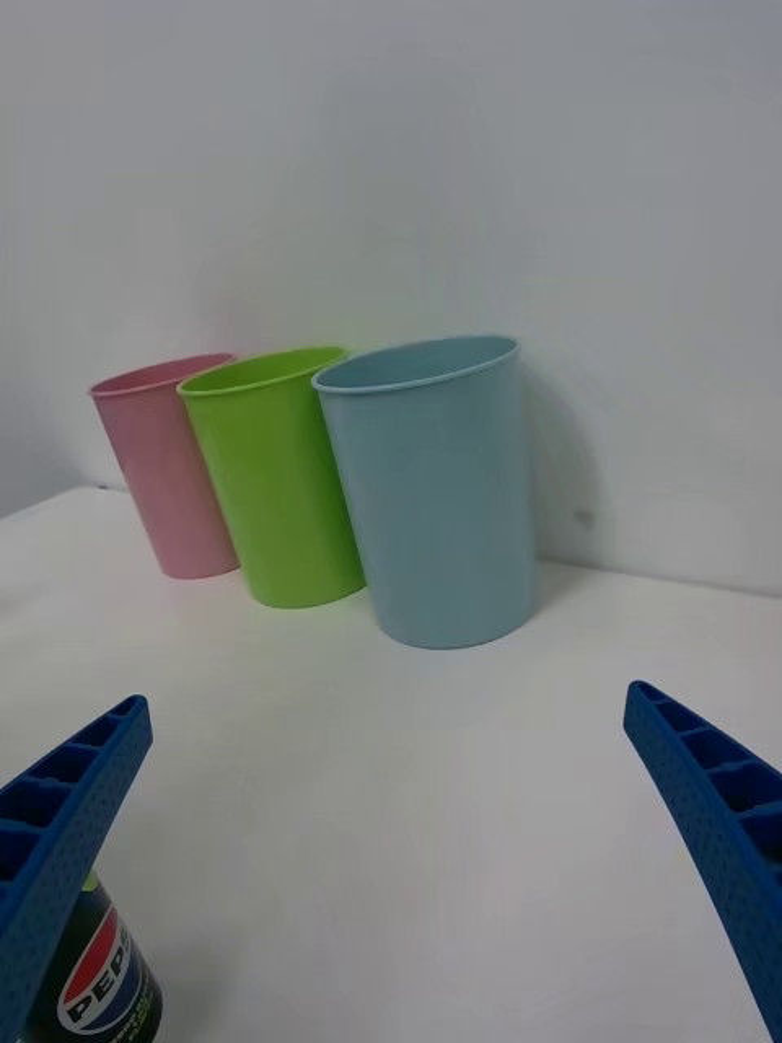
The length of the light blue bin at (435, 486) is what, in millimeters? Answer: 266mm
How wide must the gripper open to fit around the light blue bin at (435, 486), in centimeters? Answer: 14.7cm
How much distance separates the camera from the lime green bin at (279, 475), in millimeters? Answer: 574mm
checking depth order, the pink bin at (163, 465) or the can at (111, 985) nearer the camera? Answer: the can
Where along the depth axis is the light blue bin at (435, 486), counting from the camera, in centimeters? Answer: 46.4cm
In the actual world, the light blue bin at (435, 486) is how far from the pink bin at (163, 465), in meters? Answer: 0.344m
